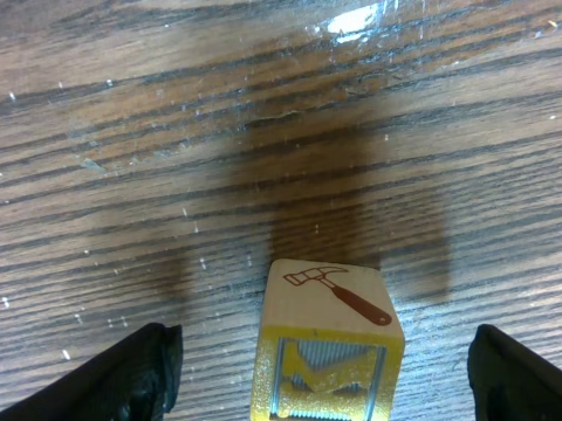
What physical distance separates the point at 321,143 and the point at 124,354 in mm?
65

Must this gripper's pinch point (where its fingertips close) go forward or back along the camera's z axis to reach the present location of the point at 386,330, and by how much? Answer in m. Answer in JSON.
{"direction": "back", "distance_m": 0.017}

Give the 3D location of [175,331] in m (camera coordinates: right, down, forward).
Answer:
(-0.030, 0.035, 0.111)

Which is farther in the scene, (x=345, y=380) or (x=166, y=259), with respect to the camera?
(x=166, y=259)

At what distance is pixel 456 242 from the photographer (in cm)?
10.0

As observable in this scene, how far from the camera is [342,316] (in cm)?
8.1

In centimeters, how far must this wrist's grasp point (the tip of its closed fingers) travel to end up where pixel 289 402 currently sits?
1.6

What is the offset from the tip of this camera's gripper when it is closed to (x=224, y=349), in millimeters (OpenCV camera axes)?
(-24, 8, 21)

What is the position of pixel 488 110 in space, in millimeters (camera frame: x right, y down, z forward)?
(51, -24, 89)

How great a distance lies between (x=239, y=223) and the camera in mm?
103

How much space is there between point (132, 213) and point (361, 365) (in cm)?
6.9

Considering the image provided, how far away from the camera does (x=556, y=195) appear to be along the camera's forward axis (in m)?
0.094

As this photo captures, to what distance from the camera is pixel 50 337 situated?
0.118 m

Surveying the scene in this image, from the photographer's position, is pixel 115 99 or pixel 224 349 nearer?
pixel 115 99

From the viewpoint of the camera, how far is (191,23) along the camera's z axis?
0.290ft

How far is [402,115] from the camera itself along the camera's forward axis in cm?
9.1

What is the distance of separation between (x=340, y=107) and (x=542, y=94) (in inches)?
1.94

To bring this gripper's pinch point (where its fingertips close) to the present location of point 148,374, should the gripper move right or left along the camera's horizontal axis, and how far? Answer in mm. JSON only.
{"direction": "left", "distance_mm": 37}

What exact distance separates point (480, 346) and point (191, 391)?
8.7 cm

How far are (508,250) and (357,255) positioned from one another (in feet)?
0.137

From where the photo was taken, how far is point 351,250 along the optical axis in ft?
0.338

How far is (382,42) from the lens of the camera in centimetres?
8.6

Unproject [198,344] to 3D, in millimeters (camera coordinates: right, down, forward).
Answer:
(-24, 40, 116)
